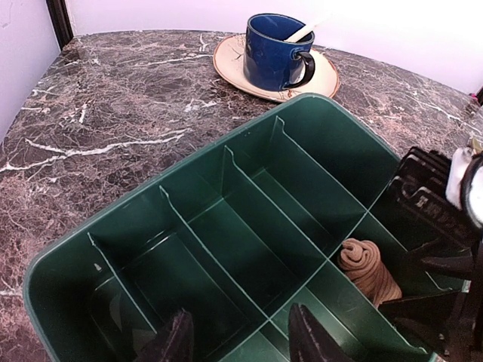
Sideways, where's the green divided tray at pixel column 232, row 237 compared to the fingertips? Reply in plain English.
Probably 0.5 cm to the left.

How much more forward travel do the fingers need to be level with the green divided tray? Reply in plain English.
13.7 cm forward.

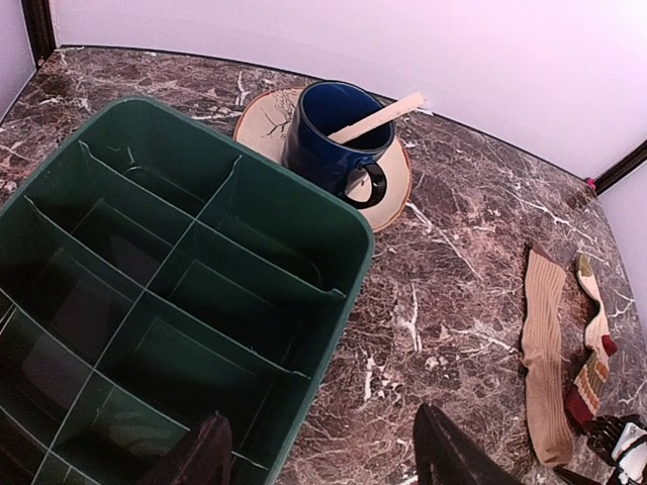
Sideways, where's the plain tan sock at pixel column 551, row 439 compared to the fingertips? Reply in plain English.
Probably 28.8 cm to the right.

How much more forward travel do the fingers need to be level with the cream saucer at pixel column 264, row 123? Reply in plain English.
32.1 cm forward.

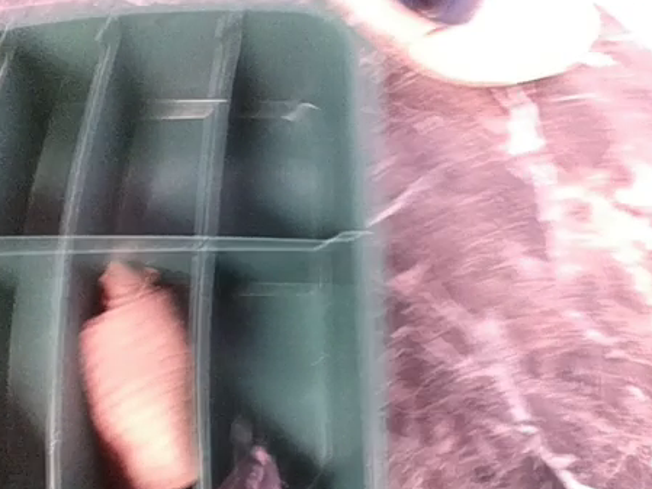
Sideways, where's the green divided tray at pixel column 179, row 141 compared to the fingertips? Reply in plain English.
Probably 12.2 cm to the left.

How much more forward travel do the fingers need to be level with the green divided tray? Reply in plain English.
21.3 cm forward.

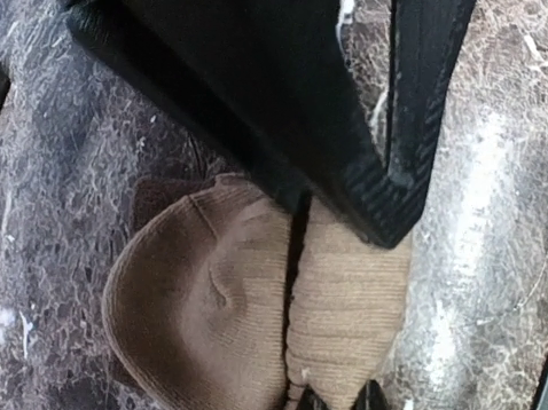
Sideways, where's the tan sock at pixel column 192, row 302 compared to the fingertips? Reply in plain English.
Probably 4.2 cm to the left.

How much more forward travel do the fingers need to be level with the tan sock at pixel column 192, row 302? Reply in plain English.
2.0 cm forward.

